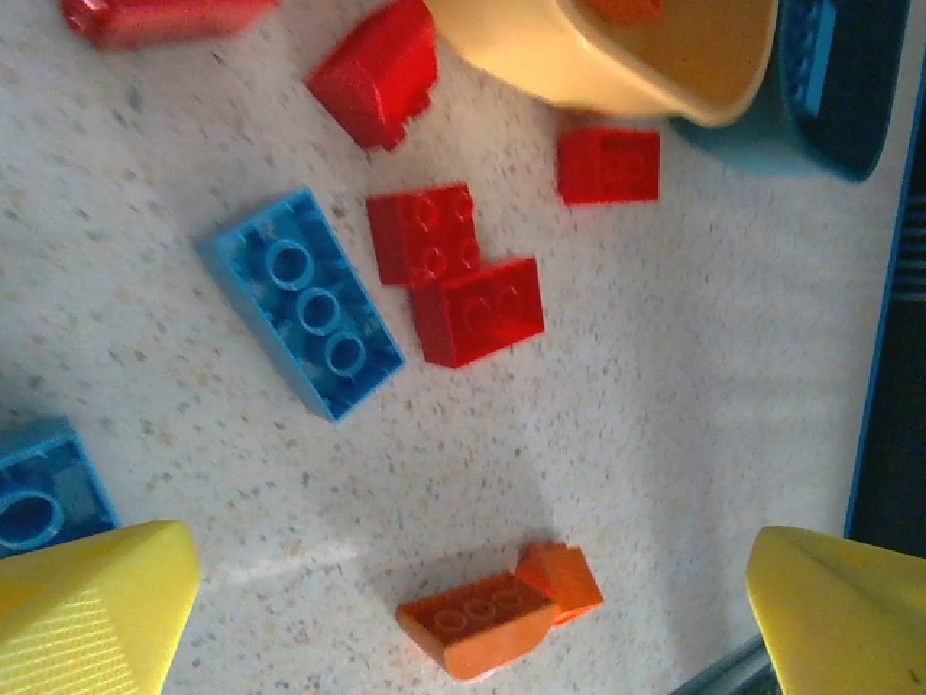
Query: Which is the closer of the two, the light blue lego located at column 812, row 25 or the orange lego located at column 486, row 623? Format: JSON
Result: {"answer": "orange lego"}
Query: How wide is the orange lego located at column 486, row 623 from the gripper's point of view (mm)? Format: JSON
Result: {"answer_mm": 36}
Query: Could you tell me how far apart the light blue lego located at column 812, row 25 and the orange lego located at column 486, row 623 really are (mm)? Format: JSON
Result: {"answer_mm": 381}
